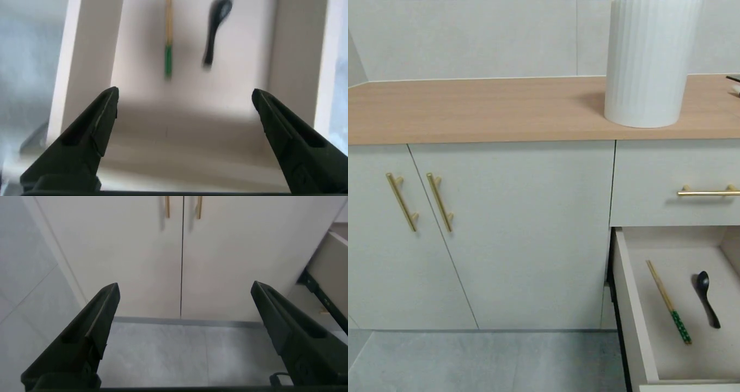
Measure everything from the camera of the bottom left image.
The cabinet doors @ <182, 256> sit 59.0 centimetres from the camera.
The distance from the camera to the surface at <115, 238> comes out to 55.2 centimetres.
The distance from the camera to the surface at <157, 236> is 54.4 centimetres.
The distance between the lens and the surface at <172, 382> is 72.6 centimetres.
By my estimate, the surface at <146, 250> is 58.1 centimetres from the camera.
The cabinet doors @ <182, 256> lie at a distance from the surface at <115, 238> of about 22.1 centimetres.
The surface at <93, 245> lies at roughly 57.3 centimetres from the camera.
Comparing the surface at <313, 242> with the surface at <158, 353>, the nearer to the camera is the surface at <313, 242>.
